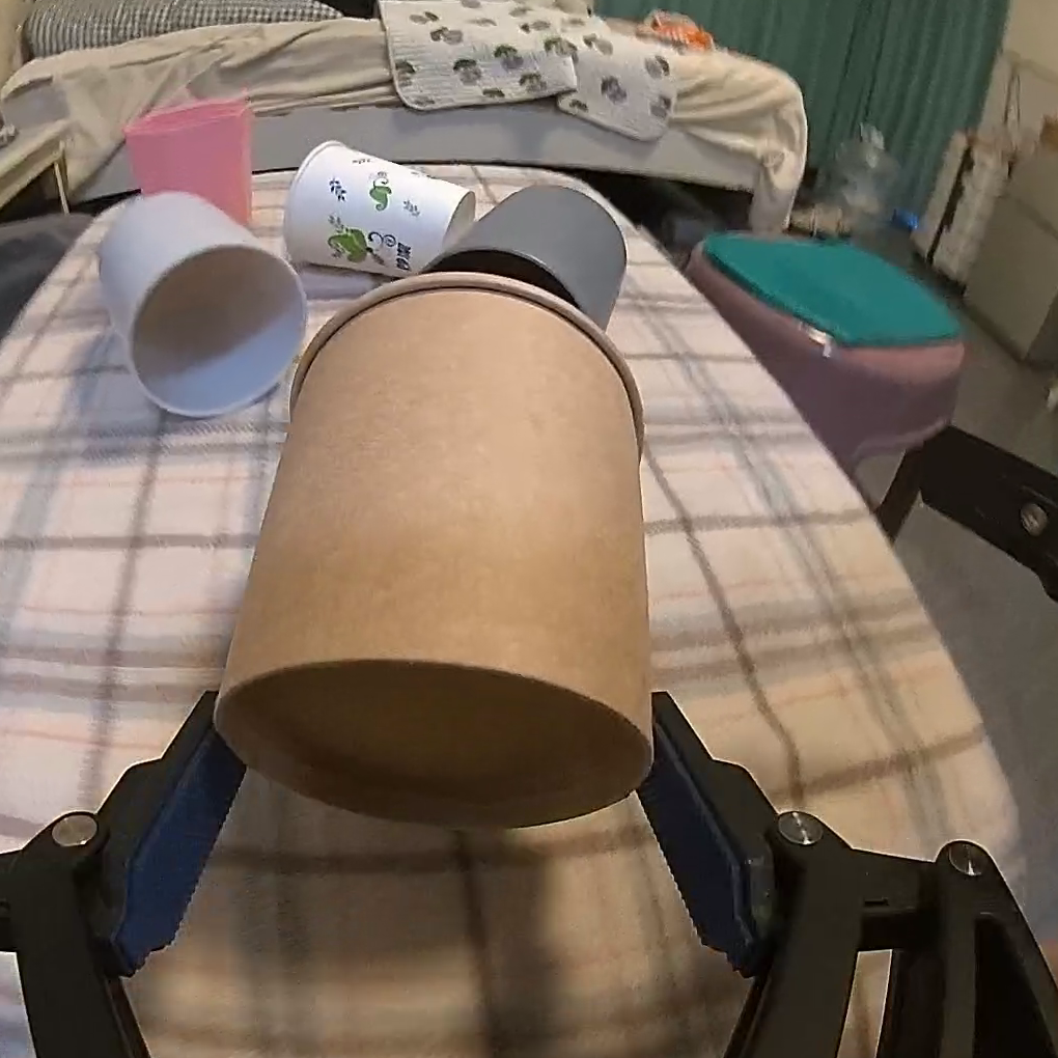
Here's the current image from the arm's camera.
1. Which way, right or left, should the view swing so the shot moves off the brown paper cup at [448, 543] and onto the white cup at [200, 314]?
left
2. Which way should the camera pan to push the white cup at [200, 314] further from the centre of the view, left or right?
right
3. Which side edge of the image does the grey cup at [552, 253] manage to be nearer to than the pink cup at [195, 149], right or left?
right
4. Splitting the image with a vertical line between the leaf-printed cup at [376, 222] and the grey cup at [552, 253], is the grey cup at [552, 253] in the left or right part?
right
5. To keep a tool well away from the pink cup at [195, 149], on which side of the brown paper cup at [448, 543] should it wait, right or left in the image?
right
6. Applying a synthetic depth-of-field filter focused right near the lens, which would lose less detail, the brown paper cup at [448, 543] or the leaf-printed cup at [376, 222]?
the brown paper cup
